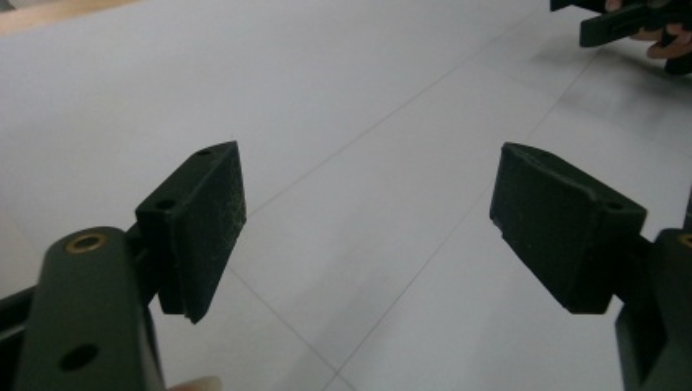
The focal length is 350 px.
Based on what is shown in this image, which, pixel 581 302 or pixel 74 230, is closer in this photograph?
pixel 581 302

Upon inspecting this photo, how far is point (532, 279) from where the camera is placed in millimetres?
189

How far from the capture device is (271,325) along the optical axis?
0.522 feet

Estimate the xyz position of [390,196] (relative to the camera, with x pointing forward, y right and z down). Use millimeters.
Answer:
(218, 29, 1)

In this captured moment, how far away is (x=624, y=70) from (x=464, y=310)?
357 millimetres

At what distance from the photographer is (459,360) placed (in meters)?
0.158

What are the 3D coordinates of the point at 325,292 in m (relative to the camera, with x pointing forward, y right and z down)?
(0.172, -0.009, 0.048)

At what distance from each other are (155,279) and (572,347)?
7.22 inches

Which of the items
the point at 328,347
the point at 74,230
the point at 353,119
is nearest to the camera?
the point at 328,347

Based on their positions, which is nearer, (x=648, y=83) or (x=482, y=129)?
(x=482, y=129)

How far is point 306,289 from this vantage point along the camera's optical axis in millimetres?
172

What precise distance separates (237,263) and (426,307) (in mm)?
97

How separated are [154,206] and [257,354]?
0.102 metres

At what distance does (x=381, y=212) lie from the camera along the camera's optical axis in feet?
0.685

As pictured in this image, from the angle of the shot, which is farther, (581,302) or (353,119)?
(353,119)

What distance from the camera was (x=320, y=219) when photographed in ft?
0.660

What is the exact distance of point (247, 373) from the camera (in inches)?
5.74

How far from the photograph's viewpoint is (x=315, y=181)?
0.721 ft

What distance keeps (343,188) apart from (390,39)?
0.712 ft

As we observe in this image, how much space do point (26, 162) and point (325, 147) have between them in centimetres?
18.0

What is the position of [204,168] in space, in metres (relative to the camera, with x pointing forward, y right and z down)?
(0.089, -0.035, -0.007)

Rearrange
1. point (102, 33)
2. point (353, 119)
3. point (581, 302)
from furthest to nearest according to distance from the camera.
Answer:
point (102, 33) → point (353, 119) → point (581, 302)

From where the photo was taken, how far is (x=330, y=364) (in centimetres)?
15.2
